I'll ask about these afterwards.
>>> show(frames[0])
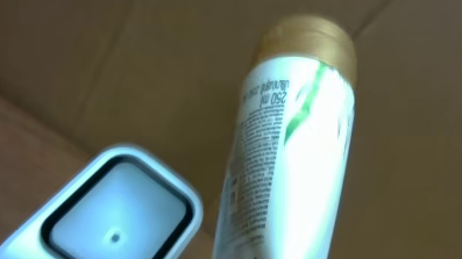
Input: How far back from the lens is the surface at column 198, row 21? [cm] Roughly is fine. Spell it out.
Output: twenty-nine centimetres
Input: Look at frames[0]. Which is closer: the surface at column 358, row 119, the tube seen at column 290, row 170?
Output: the tube seen at column 290, row 170
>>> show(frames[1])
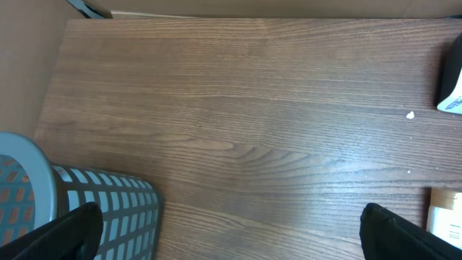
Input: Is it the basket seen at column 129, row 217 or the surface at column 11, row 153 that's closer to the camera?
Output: the surface at column 11, row 153
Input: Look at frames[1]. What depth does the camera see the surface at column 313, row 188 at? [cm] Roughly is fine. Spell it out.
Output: forty centimetres
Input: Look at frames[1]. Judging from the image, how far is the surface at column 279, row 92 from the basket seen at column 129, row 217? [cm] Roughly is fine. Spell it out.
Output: thirty-two centimetres
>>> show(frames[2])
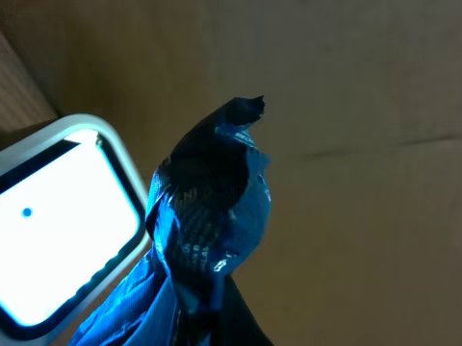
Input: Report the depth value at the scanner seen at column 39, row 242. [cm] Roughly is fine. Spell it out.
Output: thirteen centimetres
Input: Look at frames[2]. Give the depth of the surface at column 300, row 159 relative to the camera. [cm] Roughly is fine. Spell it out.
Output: twenty-two centimetres
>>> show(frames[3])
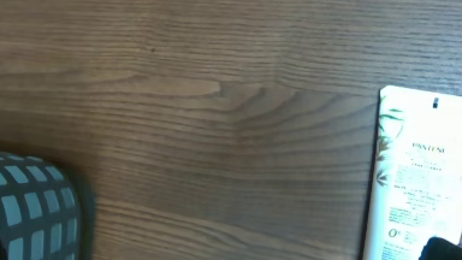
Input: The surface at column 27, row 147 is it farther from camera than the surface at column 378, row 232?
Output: yes
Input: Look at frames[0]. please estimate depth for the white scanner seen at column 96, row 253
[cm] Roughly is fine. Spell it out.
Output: twenty-five centimetres
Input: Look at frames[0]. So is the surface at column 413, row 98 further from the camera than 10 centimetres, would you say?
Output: yes
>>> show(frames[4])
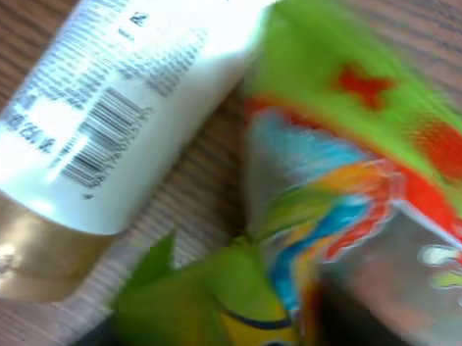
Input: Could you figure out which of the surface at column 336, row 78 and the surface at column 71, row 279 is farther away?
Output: the surface at column 336, row 78
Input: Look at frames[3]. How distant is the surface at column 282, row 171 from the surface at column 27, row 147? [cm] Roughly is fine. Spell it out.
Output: twenty-seven centimetres
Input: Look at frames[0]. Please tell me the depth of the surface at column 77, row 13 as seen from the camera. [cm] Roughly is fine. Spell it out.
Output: thirty-two centimetres
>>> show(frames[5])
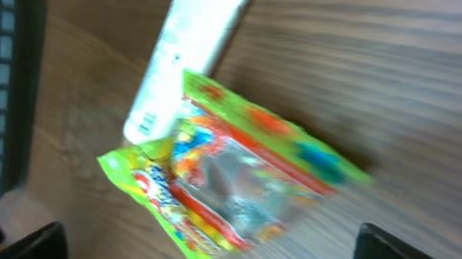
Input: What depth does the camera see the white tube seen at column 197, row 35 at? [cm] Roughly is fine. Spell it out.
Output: twenty-six centimetres
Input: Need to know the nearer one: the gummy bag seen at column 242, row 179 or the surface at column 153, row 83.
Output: the gummy bag seen at column 242, row 179
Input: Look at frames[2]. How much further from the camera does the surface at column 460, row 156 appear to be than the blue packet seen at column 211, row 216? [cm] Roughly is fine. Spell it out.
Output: twelve centimetres
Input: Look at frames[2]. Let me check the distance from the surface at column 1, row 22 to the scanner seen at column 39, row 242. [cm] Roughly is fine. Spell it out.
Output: sixteen centimetres
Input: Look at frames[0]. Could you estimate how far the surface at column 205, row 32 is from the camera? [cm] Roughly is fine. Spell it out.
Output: twenty-nine centimetres
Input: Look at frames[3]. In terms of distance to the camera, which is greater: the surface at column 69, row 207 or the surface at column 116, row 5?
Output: the surface at column 116, row 5
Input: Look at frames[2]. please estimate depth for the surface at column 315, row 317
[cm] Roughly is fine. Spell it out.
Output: thirty-three centimetres
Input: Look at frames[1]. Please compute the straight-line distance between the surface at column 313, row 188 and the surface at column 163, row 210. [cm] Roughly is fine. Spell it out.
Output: twenty-seven centimetres
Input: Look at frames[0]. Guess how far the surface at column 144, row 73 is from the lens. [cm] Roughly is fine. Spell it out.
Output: thirty-three centimetres
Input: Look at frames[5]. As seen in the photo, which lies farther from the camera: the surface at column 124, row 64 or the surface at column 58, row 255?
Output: the surface at column 124, row 64
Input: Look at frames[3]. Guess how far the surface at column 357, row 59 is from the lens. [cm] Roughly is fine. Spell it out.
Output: thirty-two centimetres
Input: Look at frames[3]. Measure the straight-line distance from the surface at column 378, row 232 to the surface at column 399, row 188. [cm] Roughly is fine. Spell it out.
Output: four centimetres
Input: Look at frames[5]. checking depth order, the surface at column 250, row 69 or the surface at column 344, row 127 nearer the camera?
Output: the surface at column 344, row 127
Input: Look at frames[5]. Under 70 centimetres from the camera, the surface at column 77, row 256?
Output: yes
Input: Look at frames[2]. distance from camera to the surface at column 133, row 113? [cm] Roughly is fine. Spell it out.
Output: twenty-two centimetres
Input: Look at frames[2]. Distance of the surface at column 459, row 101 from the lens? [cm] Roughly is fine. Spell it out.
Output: seventeen centimetres
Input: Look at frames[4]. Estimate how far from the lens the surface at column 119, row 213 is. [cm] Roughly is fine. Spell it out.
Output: ten centimetres
